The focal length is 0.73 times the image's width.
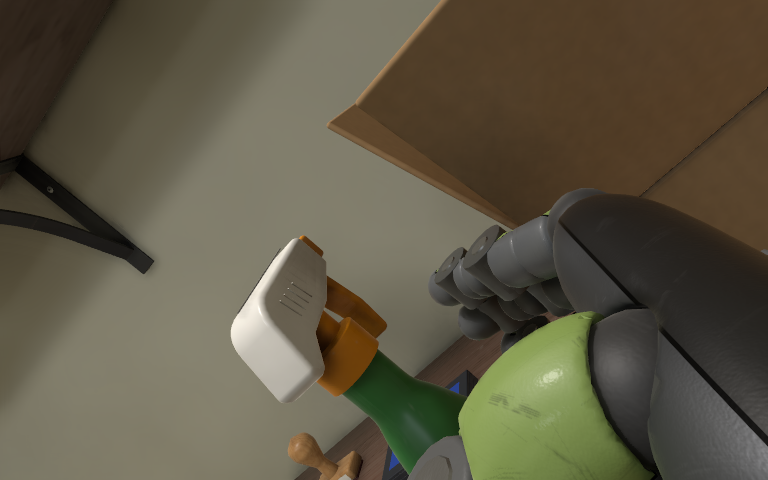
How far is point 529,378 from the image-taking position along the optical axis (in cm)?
8.8

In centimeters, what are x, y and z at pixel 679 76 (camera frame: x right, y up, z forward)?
(10.1, 5.6, 19.3)

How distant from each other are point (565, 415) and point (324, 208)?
0.547 m

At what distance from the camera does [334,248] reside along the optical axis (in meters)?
0.634

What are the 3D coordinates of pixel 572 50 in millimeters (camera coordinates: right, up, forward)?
(59, 60, 177)

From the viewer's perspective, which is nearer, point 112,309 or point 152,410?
point 112,309

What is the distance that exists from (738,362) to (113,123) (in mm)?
661

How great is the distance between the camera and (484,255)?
0.539 ft

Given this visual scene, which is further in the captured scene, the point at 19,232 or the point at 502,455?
the point at 19,232

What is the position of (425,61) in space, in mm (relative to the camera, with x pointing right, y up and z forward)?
(12, 53, 168)

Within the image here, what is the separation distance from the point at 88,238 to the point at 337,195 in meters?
0.287

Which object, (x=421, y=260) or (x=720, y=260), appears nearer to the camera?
(x=720, y=260)

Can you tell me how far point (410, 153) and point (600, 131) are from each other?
0.088 m

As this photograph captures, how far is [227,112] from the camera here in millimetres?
594

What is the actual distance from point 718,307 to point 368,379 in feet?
0.646

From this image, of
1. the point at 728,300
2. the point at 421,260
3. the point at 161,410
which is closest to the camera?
the point at 728,300

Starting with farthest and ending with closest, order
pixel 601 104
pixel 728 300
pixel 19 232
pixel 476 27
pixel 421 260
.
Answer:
pixel 19 232, pixel 421 260, pixel 601 104, pixel 476 27, pixel 728 300

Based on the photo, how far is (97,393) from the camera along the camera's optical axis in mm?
759

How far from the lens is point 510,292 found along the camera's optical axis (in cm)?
16.8

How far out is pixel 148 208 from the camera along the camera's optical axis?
2.126 ft

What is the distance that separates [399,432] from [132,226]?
0.512 metres

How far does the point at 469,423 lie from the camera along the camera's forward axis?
0.096 meters

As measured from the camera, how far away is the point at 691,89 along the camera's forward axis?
198 mm
